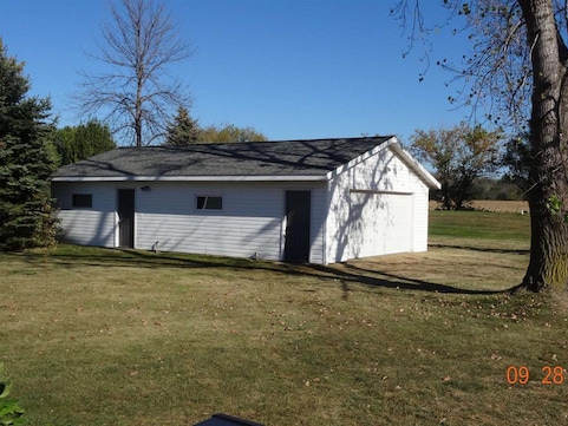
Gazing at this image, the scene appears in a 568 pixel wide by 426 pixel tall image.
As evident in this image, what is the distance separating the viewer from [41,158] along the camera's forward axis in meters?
18.6

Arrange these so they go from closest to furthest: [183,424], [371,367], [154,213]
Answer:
1. [183,424]
2. [371,367]
3. [154,213]

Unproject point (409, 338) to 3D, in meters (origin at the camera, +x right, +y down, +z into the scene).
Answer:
(1.65, 1.65, 7.53)

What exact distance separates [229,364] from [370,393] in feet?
5.45

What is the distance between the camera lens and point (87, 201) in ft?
67.8

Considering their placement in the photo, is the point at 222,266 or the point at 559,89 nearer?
the point at 559,89

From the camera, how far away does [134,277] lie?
1272 centimetres

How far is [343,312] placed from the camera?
921 centimetres

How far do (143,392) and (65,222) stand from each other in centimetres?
1729

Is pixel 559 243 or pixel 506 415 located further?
pixel 559 243

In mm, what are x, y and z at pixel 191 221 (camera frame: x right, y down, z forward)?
(-2922, 263, 18204)

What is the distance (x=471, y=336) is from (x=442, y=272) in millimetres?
7356

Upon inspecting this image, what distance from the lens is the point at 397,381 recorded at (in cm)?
573

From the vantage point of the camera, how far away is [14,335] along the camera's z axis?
23.8ft

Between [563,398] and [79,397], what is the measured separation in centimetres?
443

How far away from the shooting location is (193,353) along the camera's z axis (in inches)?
261

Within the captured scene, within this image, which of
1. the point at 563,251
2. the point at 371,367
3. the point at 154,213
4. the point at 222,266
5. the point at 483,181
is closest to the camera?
the point at 371,367

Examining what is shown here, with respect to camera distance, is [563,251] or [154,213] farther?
[154,213]

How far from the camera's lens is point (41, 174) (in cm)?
1862

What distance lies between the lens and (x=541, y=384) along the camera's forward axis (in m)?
5.71

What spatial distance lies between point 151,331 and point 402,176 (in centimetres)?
1350

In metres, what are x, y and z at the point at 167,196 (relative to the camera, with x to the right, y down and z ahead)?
(-3.80, -0.54, 18.69)

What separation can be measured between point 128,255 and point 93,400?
1291 centimetres
